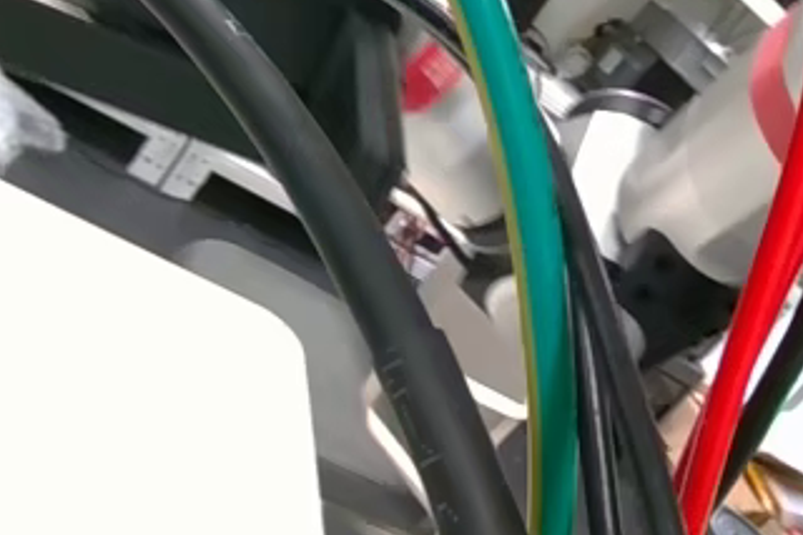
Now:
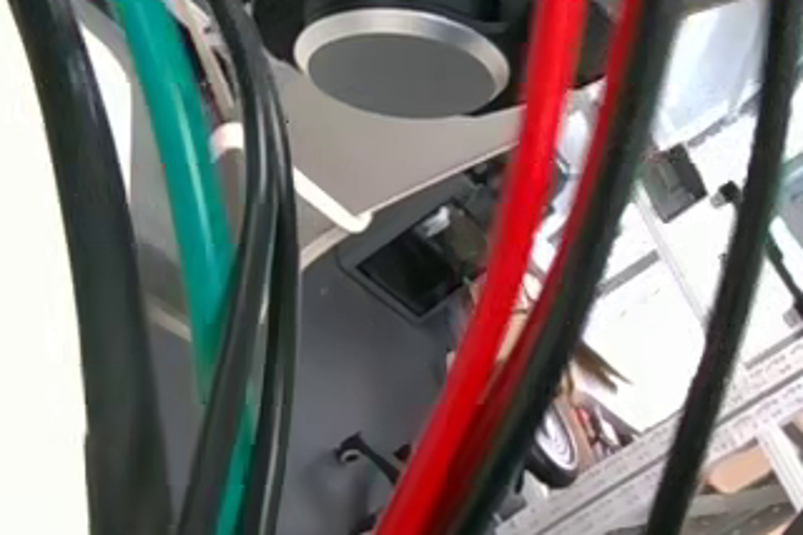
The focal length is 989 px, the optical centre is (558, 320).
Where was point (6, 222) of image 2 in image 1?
[209, 510]
